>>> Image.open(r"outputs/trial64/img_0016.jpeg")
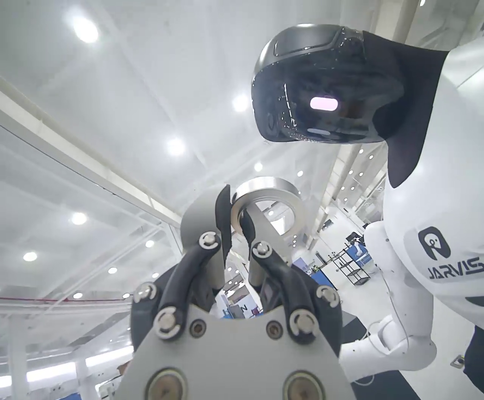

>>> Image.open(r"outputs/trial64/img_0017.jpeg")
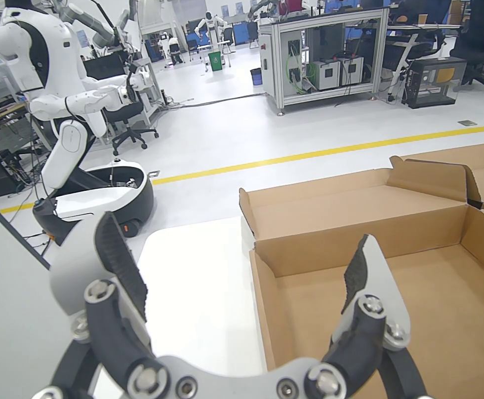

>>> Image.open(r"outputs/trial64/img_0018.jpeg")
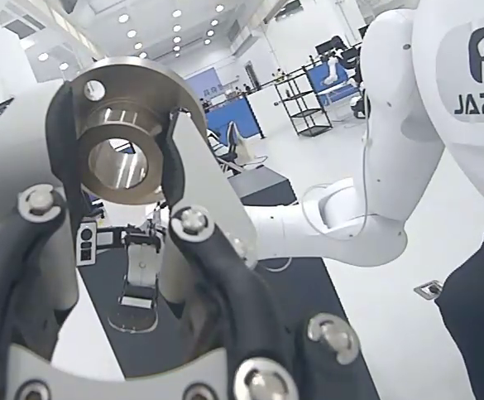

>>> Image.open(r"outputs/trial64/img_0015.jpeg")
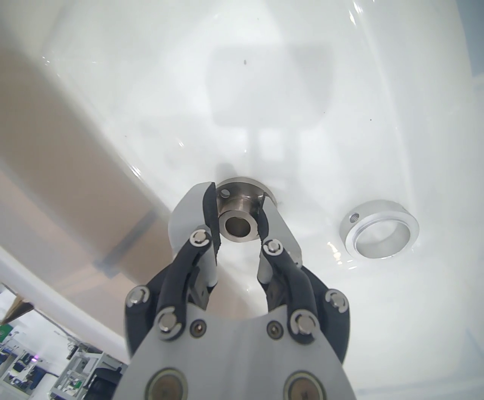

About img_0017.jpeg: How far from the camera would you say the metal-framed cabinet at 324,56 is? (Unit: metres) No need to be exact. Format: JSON {"estimate_m": 3.0}
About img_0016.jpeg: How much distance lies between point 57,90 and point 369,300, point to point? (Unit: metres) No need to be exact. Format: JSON {"estimate_m": 7.2}
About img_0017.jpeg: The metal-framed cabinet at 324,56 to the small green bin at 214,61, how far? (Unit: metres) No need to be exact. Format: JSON {"estimate_m": 3.2}
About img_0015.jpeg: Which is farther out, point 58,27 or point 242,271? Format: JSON {"estimate": "point 242,271"}
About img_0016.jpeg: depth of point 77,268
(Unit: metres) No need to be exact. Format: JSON {"estimate_m": 5.3}
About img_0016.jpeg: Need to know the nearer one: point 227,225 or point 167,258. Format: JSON {"estimate": "point 227,225"}
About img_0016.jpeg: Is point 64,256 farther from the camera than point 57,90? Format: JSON {"estimate": true}
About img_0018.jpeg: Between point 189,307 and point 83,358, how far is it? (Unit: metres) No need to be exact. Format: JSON {"estimate_m": 2.9}
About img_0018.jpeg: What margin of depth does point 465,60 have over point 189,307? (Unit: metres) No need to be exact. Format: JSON {"estimate_m": 0.2}
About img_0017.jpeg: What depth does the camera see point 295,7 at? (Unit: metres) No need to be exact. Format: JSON {"estimate_m": 2.6}
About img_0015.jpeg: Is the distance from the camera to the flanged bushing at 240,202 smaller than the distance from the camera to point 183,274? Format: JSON {"estimate": false}
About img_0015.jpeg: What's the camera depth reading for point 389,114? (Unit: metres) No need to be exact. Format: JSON {"estimate_m": 0.1}
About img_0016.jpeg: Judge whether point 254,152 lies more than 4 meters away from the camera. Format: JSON {"estimate": true}
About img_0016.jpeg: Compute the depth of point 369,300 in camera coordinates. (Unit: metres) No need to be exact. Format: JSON {"estimate_m": 3.7}
